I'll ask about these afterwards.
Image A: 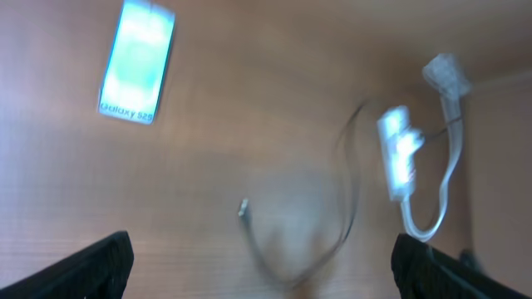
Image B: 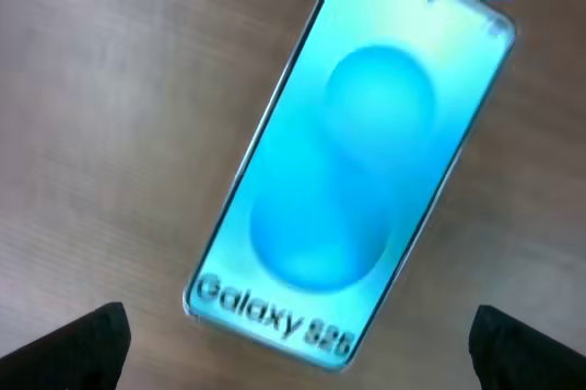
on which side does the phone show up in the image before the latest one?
Left.
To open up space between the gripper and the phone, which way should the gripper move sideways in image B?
Left.
